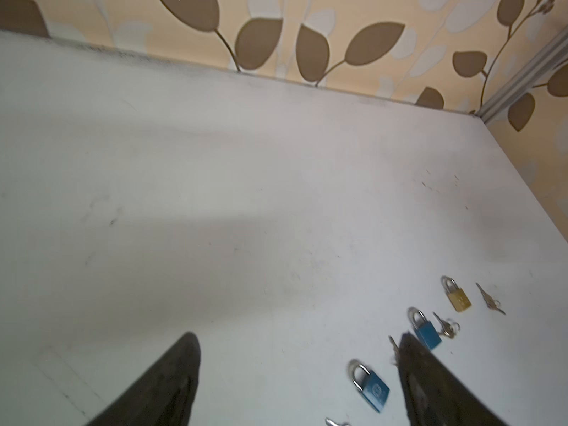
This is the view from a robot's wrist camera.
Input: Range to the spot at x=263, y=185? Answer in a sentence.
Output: The range from the camera to the spot at x=263, y=185 is 33.2 centimetres.
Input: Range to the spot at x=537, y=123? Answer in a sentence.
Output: The range from the camera to the spot at x=537, y=123 is 54.5 centimetres.
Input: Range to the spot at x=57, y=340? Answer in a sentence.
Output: The range from the camera to the spot at x=57, y=340 is 21.0 centimetres.
